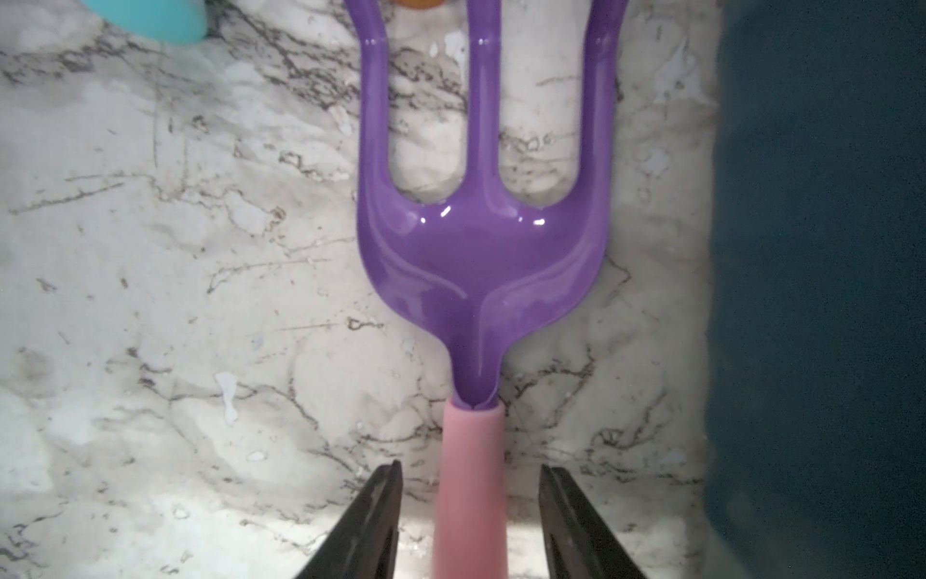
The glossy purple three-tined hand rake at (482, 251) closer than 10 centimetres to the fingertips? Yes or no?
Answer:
Yes
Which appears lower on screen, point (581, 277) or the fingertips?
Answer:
The fingertips
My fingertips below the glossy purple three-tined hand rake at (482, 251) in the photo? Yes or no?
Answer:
Yes
